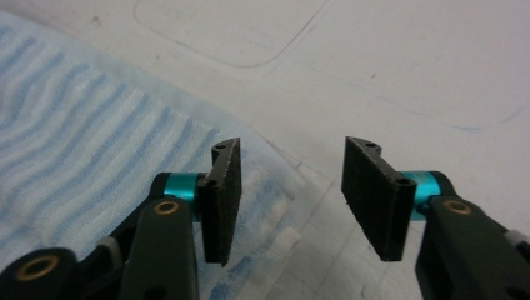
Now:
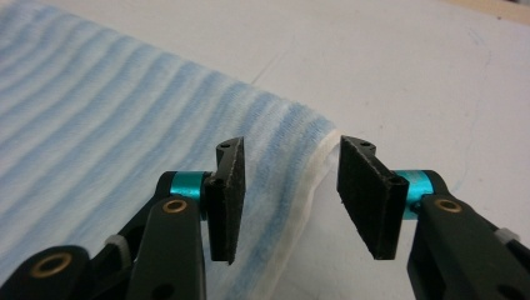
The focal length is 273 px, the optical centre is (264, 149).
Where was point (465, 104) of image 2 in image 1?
out of view
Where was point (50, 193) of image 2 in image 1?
[142, 118]
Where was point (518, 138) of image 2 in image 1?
out of view
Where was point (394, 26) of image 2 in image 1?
out of view
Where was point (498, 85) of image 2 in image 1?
out of view
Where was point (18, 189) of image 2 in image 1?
[118, 115]
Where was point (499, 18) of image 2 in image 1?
out of view
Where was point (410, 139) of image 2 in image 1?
[469, 70]
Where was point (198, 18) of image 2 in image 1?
out of view
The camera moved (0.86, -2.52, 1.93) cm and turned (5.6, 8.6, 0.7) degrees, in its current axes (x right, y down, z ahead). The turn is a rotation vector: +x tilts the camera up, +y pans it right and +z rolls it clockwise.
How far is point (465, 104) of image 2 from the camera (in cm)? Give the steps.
Same point in image 1: out of view, so can't triangulate
Depth by eye ≈ 17.2 cm
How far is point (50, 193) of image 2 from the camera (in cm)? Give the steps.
Same point in image 1: (142, 118)
Lens distortion: small
Corrected for the turn = (142, 118) rotated by (-5.6, -8.6, -0.7) degrees = (90, 145)
Shift in y = 145 - 193 = -48 px
Pixels from centre = 145 - 149 = -4 px
Depth = (focal length · move down - pixels from centre · move ahead) / shift = (273 · (-2.52) - (-4) · 1.93) / (-48) = (-687.96 - (-7.72)) / (-48) = -680.24 / (-48) = 14.2 cm
